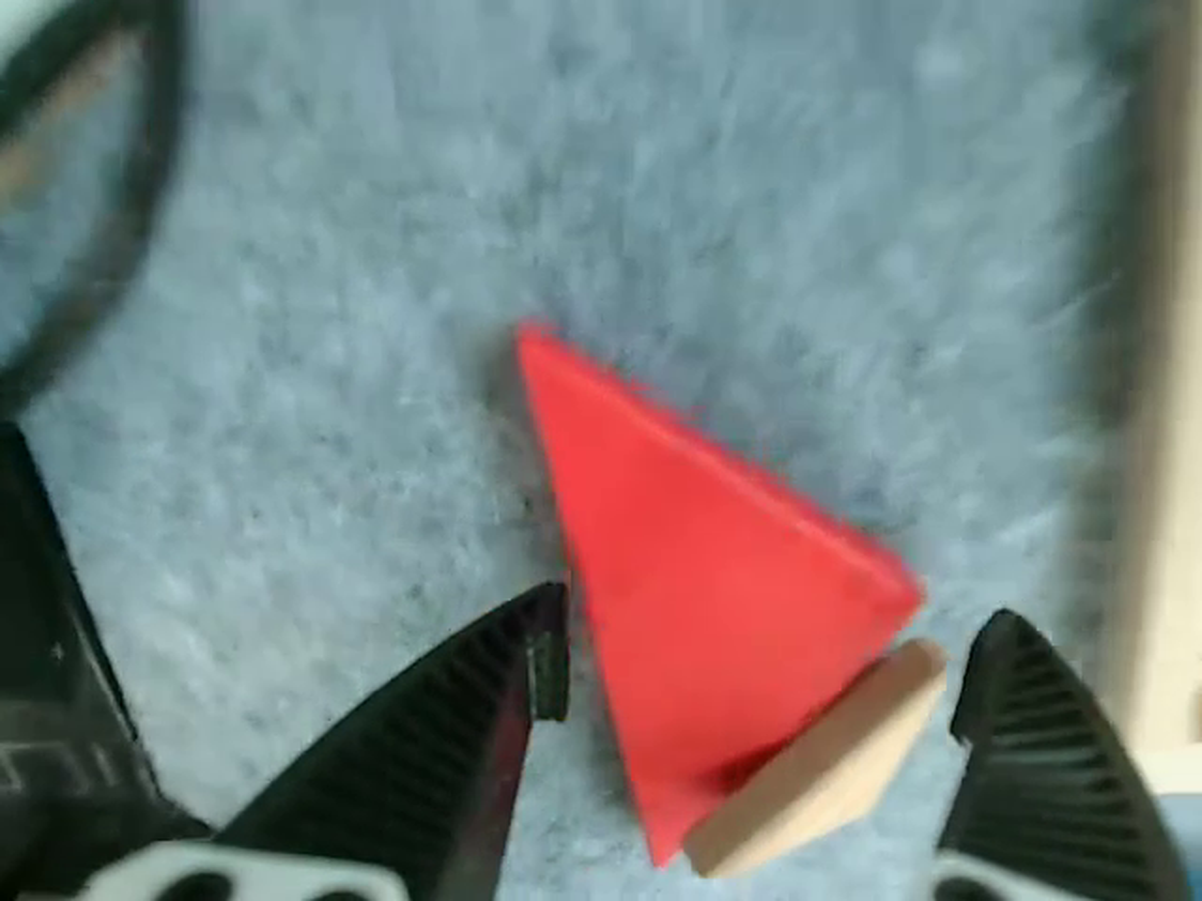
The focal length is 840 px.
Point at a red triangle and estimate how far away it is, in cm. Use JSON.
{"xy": [740, 605], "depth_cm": 11.9}
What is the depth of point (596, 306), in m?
0.11
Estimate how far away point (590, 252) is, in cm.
11.0
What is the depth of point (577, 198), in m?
0.11
